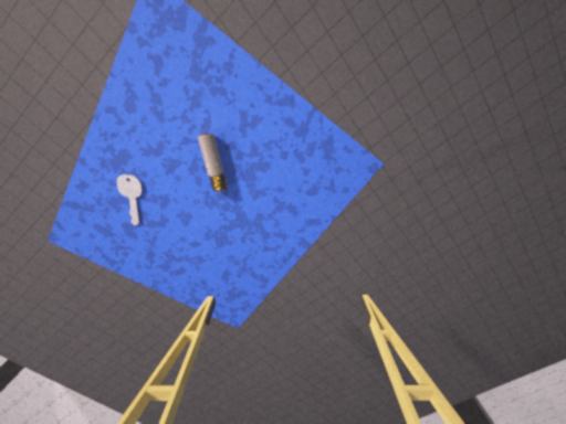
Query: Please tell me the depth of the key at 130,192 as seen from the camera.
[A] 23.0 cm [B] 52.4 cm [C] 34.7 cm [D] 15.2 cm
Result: A
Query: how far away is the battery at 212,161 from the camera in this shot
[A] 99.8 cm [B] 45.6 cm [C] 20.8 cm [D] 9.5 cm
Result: C
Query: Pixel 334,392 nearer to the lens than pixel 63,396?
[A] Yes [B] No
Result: A
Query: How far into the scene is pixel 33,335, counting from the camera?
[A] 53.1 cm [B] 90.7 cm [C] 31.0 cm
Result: C
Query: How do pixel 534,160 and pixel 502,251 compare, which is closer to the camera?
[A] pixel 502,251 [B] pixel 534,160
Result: B
